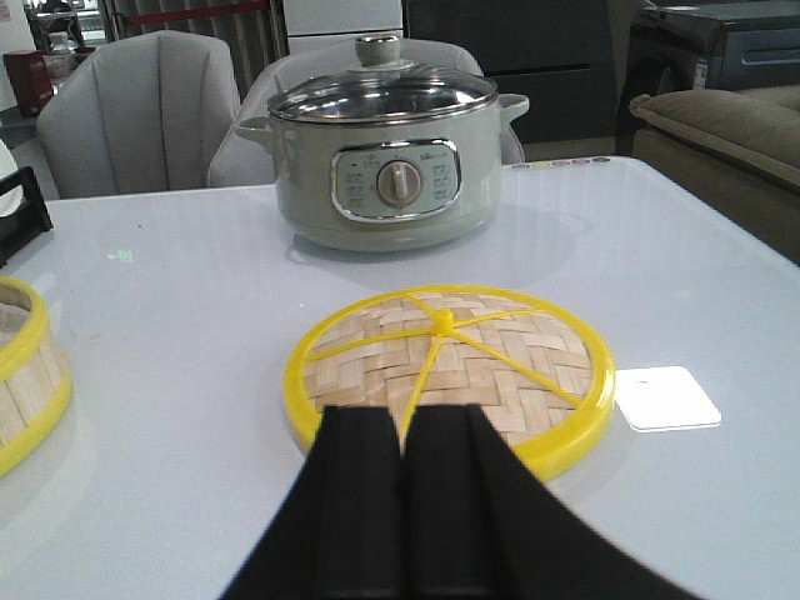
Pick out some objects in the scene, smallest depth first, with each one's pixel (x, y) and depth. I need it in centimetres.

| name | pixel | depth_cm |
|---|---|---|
| black plastic object | [536, 548] | 7.4 |
| black plastic object | [336, 534] | 7.9 |
| yellow bamboo steamer lid | [544, 379] | 37.6 |
| white square card | [654, 399] | 39.9 |
| green electric cooking pot | [388, 153] | 55.1 |
| gray upholstered chair | [238, 161] | 94.0 |
| brown cushion | [763, 136] | 122.5 |
| gray upholstered chair | [149, 111] | 148.6 |

